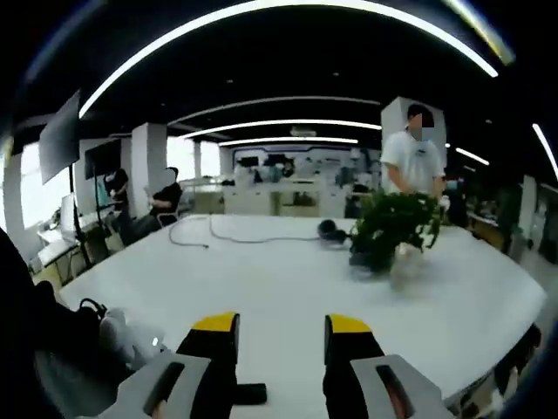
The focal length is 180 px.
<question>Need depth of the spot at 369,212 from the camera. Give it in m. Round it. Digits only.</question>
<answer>0.6</answer>
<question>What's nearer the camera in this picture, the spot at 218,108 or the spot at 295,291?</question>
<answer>spot at 295,291</answer>
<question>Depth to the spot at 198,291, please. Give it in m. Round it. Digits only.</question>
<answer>0.5</answer>
